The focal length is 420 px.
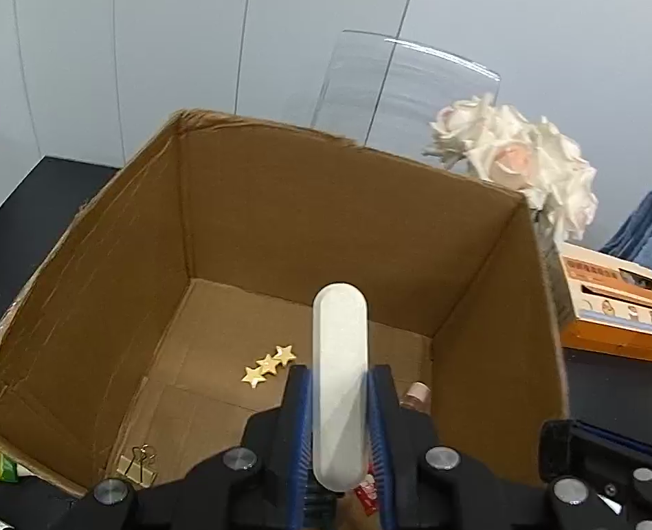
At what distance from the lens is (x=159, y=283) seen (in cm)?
35.9

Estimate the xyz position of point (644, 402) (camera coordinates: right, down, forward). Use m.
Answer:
(0.441, 0.191, 0.441)

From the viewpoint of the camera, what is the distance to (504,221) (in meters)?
0.309

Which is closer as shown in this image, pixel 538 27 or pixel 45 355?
pixel 45 355

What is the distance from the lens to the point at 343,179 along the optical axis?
0.317 metres

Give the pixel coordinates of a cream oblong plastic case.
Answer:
(340,364)

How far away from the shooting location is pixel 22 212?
1.539 ft

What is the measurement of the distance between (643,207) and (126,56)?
55.53 inches

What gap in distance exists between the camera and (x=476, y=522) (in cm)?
5.6

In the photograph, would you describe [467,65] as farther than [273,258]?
Yes

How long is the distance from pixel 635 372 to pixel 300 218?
0.517m

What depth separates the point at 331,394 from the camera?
12.4 centimetres

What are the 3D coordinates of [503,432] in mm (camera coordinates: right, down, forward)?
(112, 106, 235)

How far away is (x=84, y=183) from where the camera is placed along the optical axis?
52.0cm

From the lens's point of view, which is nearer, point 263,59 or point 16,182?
point 263,59

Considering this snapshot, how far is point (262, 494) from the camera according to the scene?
70 mm

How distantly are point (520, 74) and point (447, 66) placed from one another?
0.254 meters

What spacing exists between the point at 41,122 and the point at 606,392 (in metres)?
1.730
